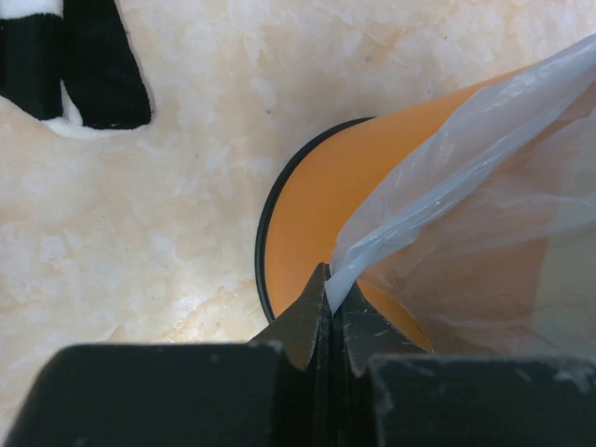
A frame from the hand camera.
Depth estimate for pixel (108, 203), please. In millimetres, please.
around 278mm

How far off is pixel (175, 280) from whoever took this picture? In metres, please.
around 0.295m

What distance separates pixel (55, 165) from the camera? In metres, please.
around 0.267m

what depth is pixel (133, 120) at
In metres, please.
around 0.270m

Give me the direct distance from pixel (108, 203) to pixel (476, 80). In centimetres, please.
around 33.7cm

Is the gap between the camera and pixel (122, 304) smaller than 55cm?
yes

